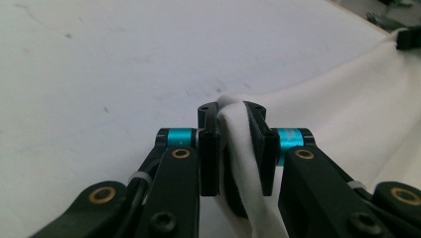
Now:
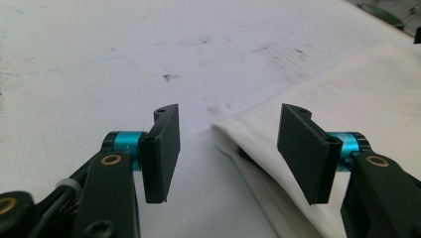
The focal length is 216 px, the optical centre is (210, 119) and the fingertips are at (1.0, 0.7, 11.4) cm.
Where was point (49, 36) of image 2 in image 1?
[28, 94]
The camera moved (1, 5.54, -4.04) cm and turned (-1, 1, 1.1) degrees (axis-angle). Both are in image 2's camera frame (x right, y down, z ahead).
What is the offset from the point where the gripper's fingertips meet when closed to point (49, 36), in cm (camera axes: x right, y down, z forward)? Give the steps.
Match in image 1: (28, 94)
Lens distortion: small
Without the rotation = (28, 94) rotated by (1, -1, -1.1) degrees = (21, 93)
Parallax in y = 93 − 36 = 57 px
Pixels from centre = 93 − 119 = -26 px
Depth = (focal length × move down − pixels from centre × move ahead) ÷ parallax = (216 × 5.54 − (-26) × (-4.04)) ÷ 57 = (1196.64 − 105.04) ÷ 57 = 1091.6 ÷ 57 = 19.2 cm
Right of the camera ≈ -14.5 cm
Down from the camera ≈ -7.5 cm
From the fingertips = (right, down, depth) − fingertips = (-14.5, -7.5, 19.2) − (1.0, 0.7, 11.4) = (-15.5, -8.2, 7.8) cm
Between the fingers? no
